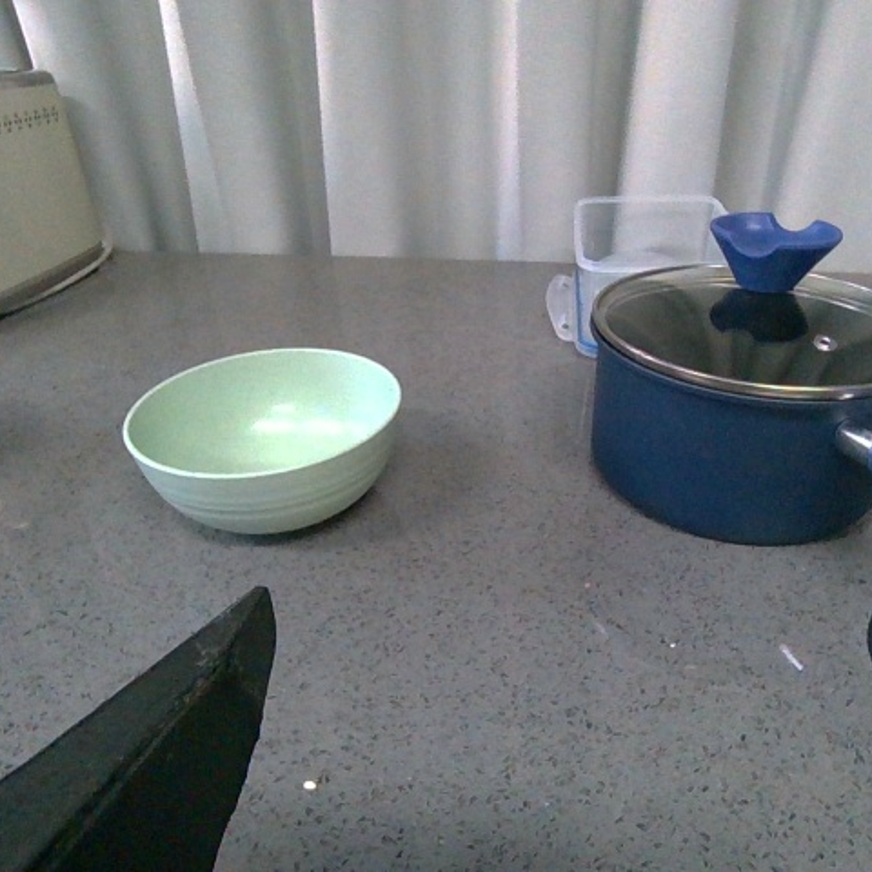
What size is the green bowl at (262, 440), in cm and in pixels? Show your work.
Physical span ≈ 12.5 cm
Edges: (124, 441), (393, 441)
Span in pixels = 393 − 124 = 269 px
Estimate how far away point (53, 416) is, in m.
0.478
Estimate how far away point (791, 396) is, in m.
0.307
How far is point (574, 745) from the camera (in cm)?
26.1
